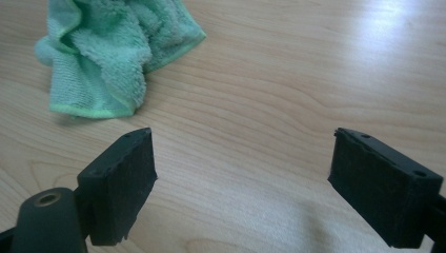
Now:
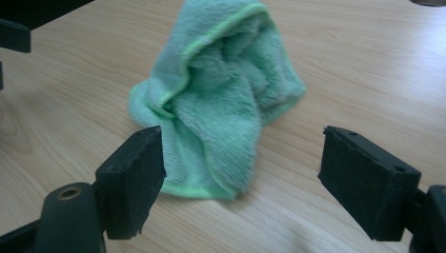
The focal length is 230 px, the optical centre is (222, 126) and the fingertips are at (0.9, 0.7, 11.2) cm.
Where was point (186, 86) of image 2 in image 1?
[81, 22]
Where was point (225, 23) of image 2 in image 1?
out of view
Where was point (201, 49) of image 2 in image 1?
out of view
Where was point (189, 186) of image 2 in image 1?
[95, 108]
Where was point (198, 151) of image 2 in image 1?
[100, 79]
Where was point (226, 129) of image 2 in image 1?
[120, 57]
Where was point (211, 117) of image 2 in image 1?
[106, 48]
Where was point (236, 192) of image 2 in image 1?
[133, 107]
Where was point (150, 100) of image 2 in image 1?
[51, 38]
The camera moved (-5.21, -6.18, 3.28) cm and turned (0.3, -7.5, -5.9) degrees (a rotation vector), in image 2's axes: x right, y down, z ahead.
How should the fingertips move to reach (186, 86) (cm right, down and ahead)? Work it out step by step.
Match in image 1: (81, 22)
Lens distortion: small
Without the rotation = (81, 22) rotated by (-0.3, 7.5, 5.9) degrees = (130, 19)
Shift in y = 19 - 86 = -67 px
Pixels from centre = 19 - 126 = -107 px
Depth = (focal length · move down - pixels from centre · move ahead) / shift = (230 · (-6.18) - (-107) · 3.28) / (-67) = (-1421.4 - (-350.96)) / (-67) = -1070.44 / (-67) = 16.0 cm
Right of the camera = (x - centre x) · depth / focal length = (186 - 222) · 16.0 / 230 = -2.5 cm
Down from the camera = (y - centre y) · depth / focal length = (86 - 126) · 16.0 / 230 = -2.8 cm
From the fingertips = (right, down, depth) - fingertips = (-2.5, -2.8, 16.0) - (0.9, 0.7, 11.2) = (-3.4, -3.5, 4.8) cm
If I closed now, would that point be between the fingertips? no
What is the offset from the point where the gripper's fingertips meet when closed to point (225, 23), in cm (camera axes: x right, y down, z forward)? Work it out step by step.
Match in image 1: out of view, so can't triangulate
Depth ≈ 13.7 cm
Right of the camera = (x - centre x) · depth / focal length = (225 - 222) · 13.7 / 230 = 0.2 cm
Down from the camera = (y - centre y) · depth / focal length = (23 - 126) · 13.7 / 230 = -6.1 cm
From the fingertips = (right, down, depth) - fingertips = (0.2, -6.1, 13.7) - (0.9, 0.7, 11.2) = (-0.7, -6.8, 2.5) cm
If I closed now, would that point be between the fingertips? no
